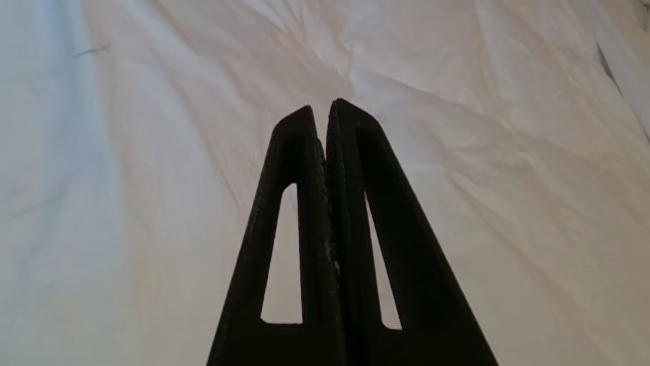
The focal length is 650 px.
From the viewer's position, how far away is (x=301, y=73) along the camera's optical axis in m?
0.527

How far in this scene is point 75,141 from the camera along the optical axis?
1.120ft

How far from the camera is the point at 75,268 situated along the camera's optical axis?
12.58 inches

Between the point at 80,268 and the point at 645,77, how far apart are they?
1.262 meters

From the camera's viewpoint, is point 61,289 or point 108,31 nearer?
point 61,289

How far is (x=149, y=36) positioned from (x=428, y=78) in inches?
14.95

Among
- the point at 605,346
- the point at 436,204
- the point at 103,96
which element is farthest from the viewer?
the point at 605,346

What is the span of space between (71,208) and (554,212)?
23.43 inches

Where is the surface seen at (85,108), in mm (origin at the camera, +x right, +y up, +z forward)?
(-135, 42, 351)

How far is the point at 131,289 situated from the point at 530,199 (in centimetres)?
52.1

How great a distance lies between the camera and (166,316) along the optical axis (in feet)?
1.117

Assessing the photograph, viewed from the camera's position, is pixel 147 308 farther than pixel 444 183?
No

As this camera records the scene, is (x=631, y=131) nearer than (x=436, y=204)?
No

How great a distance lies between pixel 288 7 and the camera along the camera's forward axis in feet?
1.845

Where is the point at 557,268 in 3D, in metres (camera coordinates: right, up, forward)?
(0.241, -0.089, 0.705)

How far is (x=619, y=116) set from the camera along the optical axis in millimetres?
1216

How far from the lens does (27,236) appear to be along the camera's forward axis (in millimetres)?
313

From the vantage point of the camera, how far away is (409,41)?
2.365 feet

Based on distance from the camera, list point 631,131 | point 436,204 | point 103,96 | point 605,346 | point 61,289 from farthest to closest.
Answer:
point 631,131 → point 605,346 → point 436,204 → point 103,96 → point 61,289

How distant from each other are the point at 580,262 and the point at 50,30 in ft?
2.036

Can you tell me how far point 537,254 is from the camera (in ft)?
2.238

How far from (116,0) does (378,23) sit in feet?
1.143

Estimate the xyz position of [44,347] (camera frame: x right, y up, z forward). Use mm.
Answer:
(-134, -78, 300)
